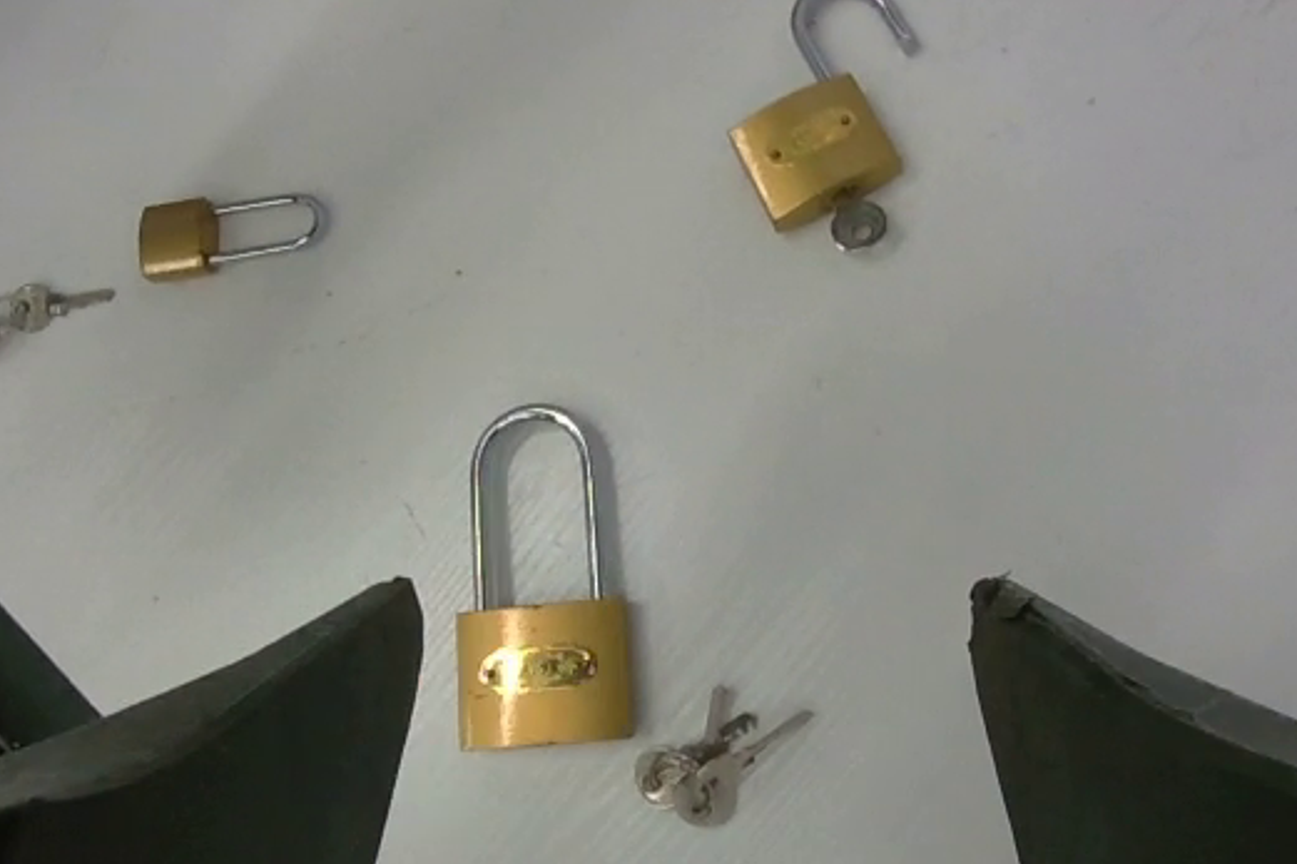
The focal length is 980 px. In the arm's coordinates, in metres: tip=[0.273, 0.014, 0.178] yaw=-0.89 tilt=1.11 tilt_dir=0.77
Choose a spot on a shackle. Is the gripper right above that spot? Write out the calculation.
Shackle: pixel (538, 412)
Spot straight below the gripper: (785, 649)
Gap right in the picture ≈ -0.085 m
Gap up in the picture ≈ 0.083 m
Picture right, in the arm's axes = (cos(yaw), sin(yaw)) = (cos(-0.89), sin(-0.89)) = (0.629, -0.777)
Picture up, in the arm's axes = (-sin(yaw), cos(yaw)) = (0.777, 0.629)
Move = gap right × picture right + gap up × picture up = -0.085 × (0.629, -0.777) + 0.083 × (0.777, 0.629) = (0.011, 0.118) m
Goal = tip + move = (0.273, 0.014) + (0.011, 0.118) = (0.284, 0.132) m
Distance to move = √(0.011² + 0.118²) = 0.119 m
Lined up (within 0.02 m)? 0.119 ≥ 0.02, so no
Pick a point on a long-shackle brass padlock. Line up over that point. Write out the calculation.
Long-shackle brass padlock: pixel (543, 671)
Spot straight below the gripper: (785, 649)
Gap right in the picture ≈ -0.075 m
Gap up in the picture ≈ -0.007 m
Picture right, in the arm's axes = (cos(yaw), sin(yaw)) = (cos(-0.89), sin(-0.89)) = (0.629, -0.777)
Picture up, in the arm's axes = (-sin(yaw), cos(yaw)) = (0.777, 0.629)
Move = gap right × picture right + gap up × picture up = -0.075 × (0.629, -0.777) + (-0.007) × (0.777, 0.629) = (-0.053, 0.054) m
Goal = tip + move = (0.273, 0.014) + (-0.053, 0.054) = (0.220, 0.068) m
Distance to move = √((-0.053)² + 0.054²) = 0.076 m
Lined up to begin with (within 0.02 m)? 0.076 ≥ 0.02, so no
